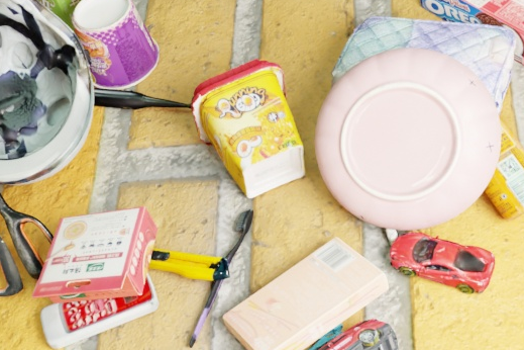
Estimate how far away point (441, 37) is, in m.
1.05
